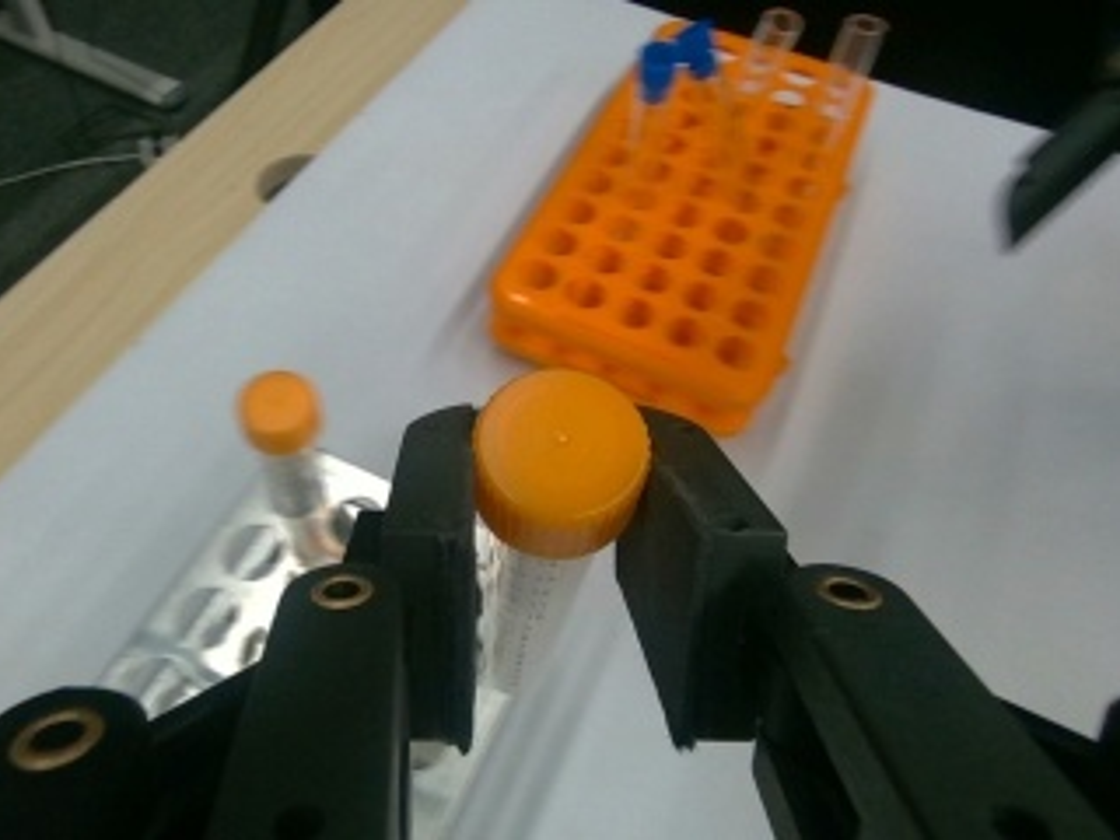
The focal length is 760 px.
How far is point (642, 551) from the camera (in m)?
0.092
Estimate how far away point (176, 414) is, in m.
0.341
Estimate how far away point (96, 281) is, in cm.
40.9
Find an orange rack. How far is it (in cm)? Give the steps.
Location: (656, 267)
Edge pixels: (563, 166), (814, 265)
Size in the image = √((814 - 563)² + (265 - 166)²) = 270 px
Real size ≈ 12.4 cm
Distance from the camera = focal length · real size / size in the image = 760 · 12.4 / 270 = 34.9 cm
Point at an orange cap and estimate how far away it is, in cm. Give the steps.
Location: (558, 428)
Edge pixels: (561, 372), (561, 558)
Size in the image = 558 - 372 = 186 px
Real size ≈ 2.3 cm
Distance from the camera = focal length · real size / size in the image = 760 · 2.3 / 186 = 9.4 cm
